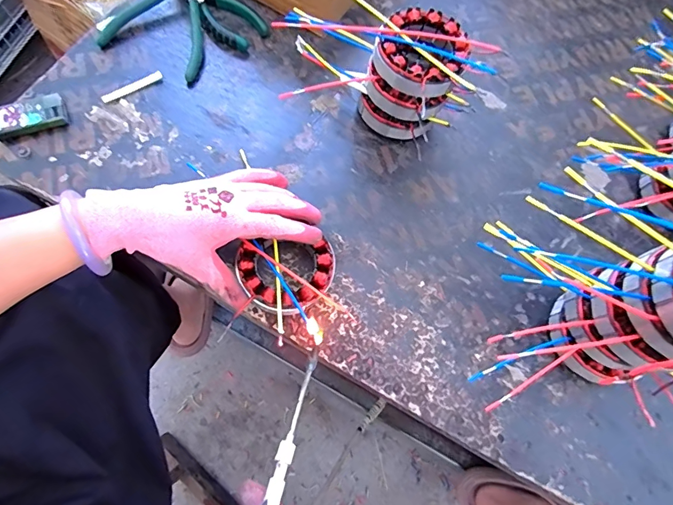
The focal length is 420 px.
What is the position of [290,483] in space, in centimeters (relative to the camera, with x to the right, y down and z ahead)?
(-9.3, 46.2, 84.2)

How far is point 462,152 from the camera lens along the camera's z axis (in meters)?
0.473

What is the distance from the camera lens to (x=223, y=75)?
0.472 meters

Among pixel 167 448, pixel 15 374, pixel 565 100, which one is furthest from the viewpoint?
pixel 167 448

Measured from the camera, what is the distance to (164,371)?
34.91 inches

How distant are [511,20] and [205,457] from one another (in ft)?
2.954

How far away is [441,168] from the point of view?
1.522 ft

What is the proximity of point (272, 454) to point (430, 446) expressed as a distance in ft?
1.048

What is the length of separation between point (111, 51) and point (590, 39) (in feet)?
1.939

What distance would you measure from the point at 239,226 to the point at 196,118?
180 mm

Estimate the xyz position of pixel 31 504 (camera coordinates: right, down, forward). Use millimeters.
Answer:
(-257, 212, 346)

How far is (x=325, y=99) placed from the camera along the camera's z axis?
47.7cm

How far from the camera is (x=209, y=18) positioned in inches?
18.78

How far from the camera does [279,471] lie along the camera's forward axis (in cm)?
31.4

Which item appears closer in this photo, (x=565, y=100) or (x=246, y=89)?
(x=246, y=89)

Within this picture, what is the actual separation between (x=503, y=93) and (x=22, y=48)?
112.1cm

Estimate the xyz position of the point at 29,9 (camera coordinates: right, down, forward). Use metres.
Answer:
(-0.721, -0.569, 0.960)

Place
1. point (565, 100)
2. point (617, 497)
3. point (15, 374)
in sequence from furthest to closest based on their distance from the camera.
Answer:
point (565, 100), point (617, 497), point (15, 374)

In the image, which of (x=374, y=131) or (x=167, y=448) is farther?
(x=167, y=448)

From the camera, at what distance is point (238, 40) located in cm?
47.5

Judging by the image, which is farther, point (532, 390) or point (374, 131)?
point (374, 131)

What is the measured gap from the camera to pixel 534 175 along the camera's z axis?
476mm

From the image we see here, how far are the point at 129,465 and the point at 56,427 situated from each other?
90 mm
